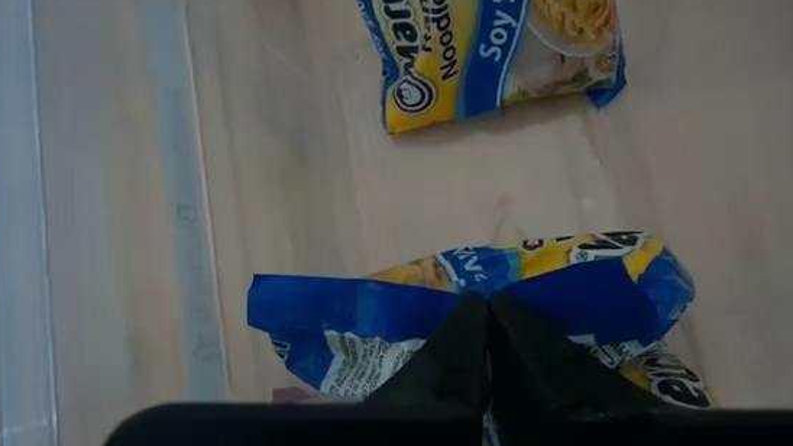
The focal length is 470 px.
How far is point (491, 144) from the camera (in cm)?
22.2
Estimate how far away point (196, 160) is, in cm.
23.7
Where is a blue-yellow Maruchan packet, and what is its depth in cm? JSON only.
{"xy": [494, 38], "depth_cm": 18.4}
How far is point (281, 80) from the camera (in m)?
0.24
